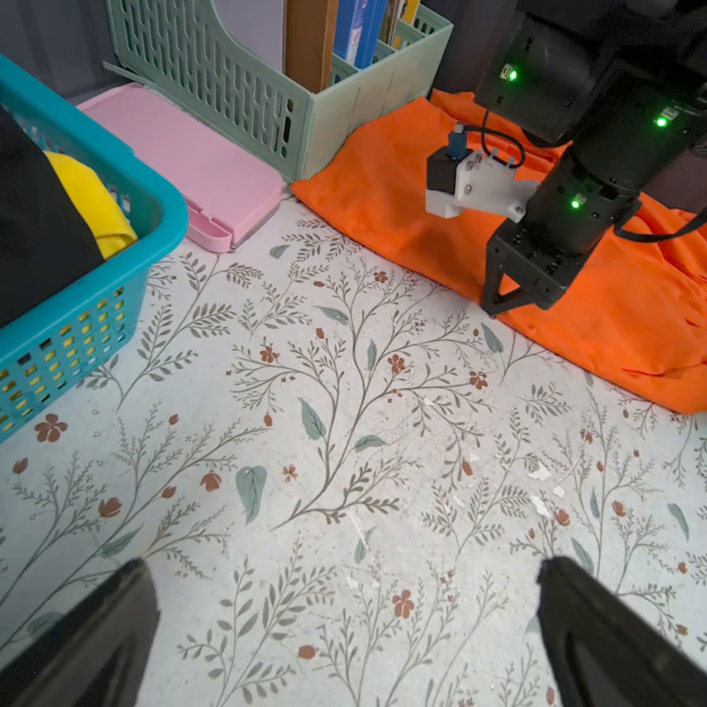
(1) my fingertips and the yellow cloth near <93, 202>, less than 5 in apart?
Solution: No.
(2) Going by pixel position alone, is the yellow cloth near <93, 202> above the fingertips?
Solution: Yes.
